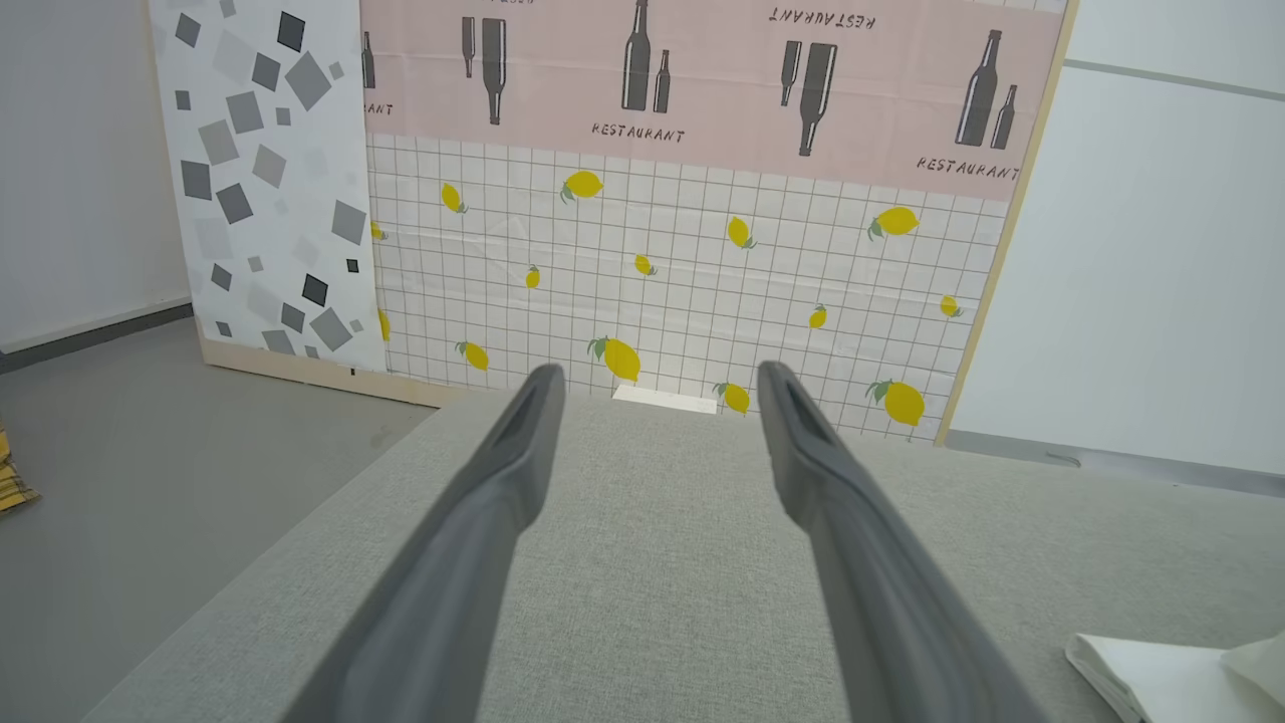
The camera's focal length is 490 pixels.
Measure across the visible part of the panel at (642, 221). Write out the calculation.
Real size ≈ 123.9 cm
Opposite edges: (376, 221), (1003, 221)
Apparent size = 1003 - 376 = 627 px
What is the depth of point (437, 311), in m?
1.107
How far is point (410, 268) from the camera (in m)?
1.082
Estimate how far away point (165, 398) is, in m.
1.178
